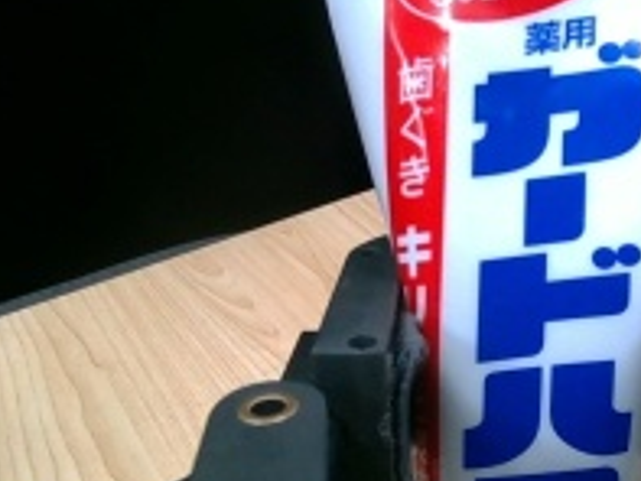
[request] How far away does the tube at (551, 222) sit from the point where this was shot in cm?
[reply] 7.4 cm.
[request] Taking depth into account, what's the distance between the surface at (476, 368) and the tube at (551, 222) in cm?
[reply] 1.9 cm.
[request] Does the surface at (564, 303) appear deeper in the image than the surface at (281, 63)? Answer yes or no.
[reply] No.
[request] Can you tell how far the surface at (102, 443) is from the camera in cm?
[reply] 38.7 cm.
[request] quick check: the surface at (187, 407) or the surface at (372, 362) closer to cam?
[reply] The surface at (372, 362).
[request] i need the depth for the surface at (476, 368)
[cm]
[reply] 8.0 cm.
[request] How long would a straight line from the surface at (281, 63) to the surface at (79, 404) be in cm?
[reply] 46.6 cm.
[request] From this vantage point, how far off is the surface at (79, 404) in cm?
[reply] 41.3 cm.
